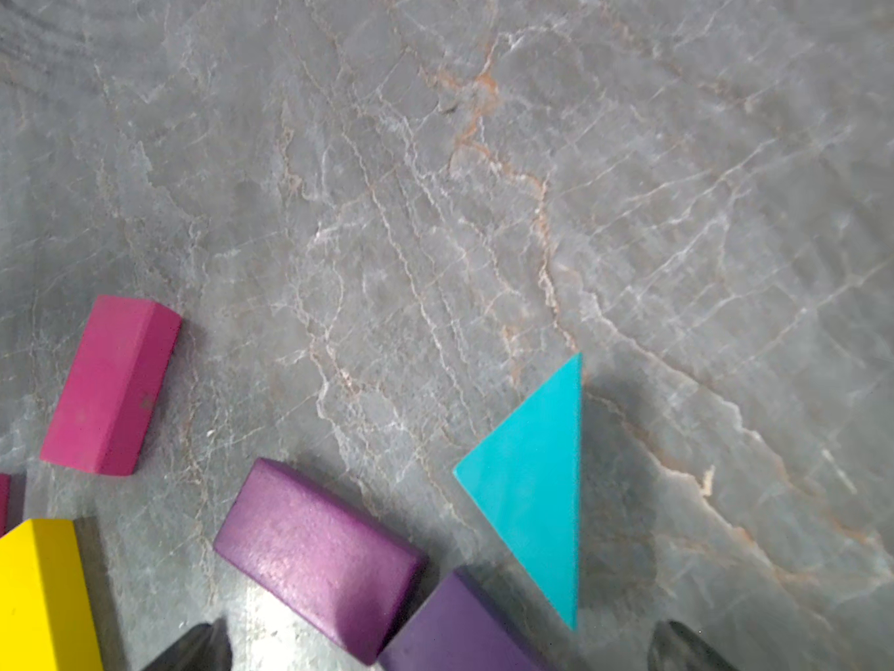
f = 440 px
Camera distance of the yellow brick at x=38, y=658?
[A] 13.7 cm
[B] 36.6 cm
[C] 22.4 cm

A

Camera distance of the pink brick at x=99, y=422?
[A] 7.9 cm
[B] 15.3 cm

B

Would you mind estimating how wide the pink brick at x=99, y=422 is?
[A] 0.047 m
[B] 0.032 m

B

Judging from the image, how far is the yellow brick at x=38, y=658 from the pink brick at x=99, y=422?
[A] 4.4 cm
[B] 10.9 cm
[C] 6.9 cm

C

